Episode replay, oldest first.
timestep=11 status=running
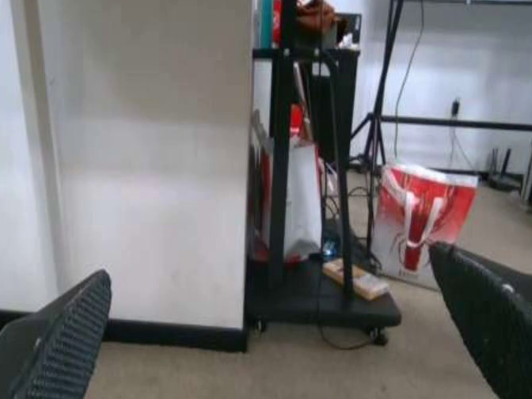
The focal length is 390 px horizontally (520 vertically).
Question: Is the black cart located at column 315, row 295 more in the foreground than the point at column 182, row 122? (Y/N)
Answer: N

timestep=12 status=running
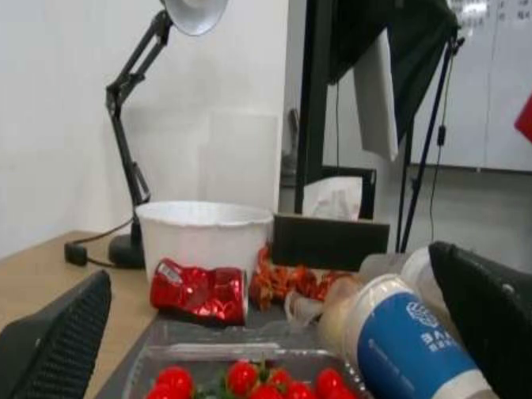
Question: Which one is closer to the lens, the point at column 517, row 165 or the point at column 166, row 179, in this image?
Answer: point at column 166, row 179

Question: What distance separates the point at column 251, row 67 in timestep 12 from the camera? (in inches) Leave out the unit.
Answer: 33.1

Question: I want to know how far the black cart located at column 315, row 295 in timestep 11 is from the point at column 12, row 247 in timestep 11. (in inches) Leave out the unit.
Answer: 30.9

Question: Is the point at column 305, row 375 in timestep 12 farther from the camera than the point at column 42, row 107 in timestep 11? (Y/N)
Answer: N

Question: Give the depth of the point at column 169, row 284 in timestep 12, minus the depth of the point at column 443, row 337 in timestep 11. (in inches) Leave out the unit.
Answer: -24.5

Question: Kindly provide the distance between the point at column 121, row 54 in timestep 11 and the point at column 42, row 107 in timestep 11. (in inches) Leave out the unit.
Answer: 7.1

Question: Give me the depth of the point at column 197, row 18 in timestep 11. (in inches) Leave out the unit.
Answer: 31.8

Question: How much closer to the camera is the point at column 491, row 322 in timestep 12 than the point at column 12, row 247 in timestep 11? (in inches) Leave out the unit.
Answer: 31.3

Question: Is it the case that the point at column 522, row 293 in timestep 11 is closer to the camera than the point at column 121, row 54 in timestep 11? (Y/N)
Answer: Y

